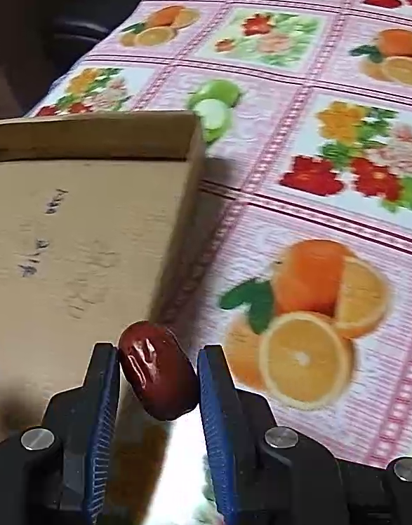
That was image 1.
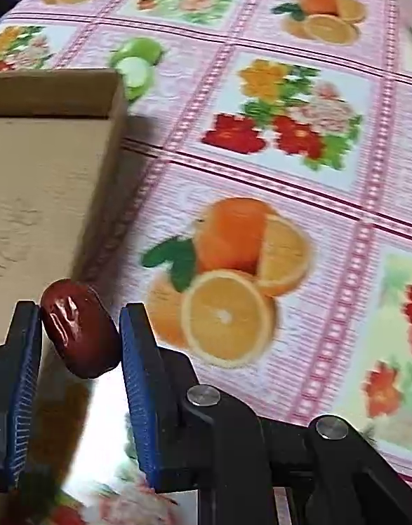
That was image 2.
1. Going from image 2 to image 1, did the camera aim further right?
No.
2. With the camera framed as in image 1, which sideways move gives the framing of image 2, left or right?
Right.
